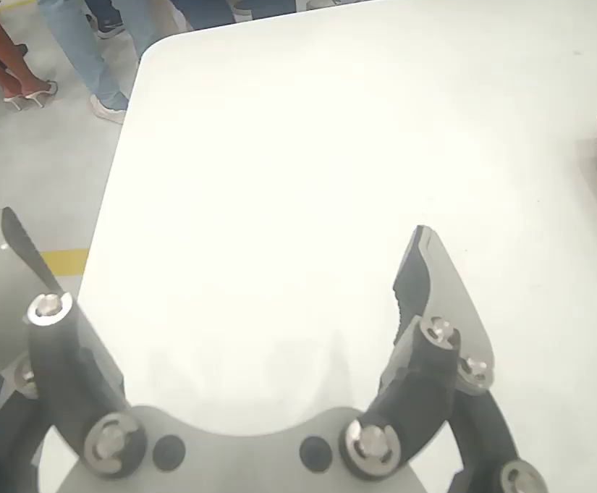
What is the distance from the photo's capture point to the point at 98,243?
0.289 metres

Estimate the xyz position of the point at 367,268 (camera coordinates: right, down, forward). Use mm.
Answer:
(51, 16, 270)

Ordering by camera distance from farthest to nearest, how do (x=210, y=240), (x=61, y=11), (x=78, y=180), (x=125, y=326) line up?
(x=78, y=180)
(x=61, y=11)
(x=210, y=240)
(x=125, y=326)

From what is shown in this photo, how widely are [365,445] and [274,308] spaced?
19.7 centimetres

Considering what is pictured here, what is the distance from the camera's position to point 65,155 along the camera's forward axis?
1250 mm

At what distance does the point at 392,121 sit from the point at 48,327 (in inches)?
13.88

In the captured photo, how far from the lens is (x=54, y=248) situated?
3.420 ft

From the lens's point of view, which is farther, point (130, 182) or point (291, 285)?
point (130, 182)

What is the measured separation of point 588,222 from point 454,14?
1.064ft

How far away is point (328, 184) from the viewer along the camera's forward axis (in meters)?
0.314

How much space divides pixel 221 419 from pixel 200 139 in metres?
0.264

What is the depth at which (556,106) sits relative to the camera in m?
0.353

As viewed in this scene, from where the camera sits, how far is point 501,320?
0.248 meters

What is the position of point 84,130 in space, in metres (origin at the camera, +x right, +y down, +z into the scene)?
(-0.908, -0.489, 1.316)

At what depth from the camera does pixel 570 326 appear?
246mm

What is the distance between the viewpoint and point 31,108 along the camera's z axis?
4.666 ft

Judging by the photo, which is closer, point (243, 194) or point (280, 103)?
point (243, 194)

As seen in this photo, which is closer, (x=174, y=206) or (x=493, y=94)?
(x=174, y=206)

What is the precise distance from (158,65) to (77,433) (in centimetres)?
48.6

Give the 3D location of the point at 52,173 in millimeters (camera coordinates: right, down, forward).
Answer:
(-963, -281, 1207)

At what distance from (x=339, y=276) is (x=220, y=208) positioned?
0.120 meters

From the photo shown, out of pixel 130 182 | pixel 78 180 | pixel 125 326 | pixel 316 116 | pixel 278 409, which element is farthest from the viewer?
pixel 78 180

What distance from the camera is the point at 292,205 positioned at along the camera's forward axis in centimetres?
30.4
